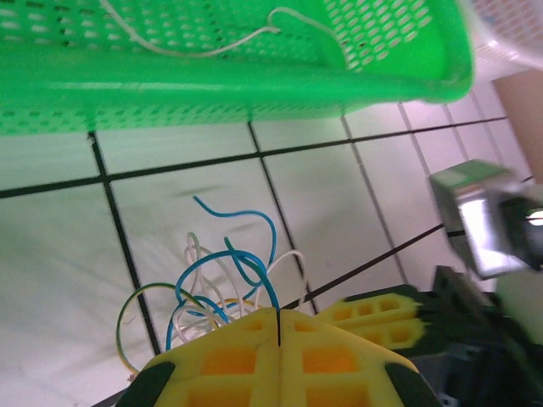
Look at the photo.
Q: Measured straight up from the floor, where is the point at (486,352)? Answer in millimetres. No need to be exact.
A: approx. 106 mm
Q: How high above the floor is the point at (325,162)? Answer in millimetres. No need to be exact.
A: approx. 0 mm
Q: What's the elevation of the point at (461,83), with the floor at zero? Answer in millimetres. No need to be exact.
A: approx. 97 mm
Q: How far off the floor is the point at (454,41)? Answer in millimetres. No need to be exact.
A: approx. 94 mm
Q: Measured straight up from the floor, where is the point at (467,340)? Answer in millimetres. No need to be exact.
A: approx. 102 mm
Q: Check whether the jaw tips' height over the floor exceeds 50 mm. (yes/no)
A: yes
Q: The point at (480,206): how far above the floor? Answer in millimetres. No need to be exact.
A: approx. 121 mm
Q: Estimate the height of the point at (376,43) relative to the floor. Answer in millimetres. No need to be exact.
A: approx. 44 mm
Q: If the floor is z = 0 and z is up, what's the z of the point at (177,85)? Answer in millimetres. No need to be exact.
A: approx. 97 mm
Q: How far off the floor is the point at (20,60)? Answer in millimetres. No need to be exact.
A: approx. 97 mm
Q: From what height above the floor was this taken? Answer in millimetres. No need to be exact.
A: approx. 176 mm
